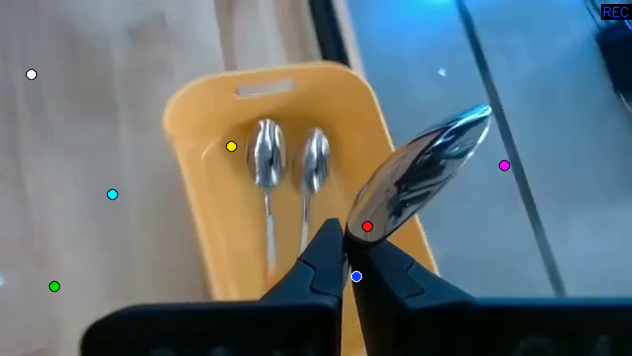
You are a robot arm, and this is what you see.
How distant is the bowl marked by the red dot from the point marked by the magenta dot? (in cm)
171.1 centimeters.
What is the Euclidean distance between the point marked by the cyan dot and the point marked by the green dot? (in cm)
6.8 centimeters.
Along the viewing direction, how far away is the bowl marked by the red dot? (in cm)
8.8 centimeters.
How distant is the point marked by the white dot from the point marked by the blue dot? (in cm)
28.8 centimeters.
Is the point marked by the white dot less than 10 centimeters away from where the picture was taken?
No.
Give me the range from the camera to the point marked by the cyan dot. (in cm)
23.5 centimeters.
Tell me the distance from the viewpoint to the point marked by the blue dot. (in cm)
8.6 centimeters.
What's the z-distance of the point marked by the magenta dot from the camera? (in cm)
155.4 centimeters.
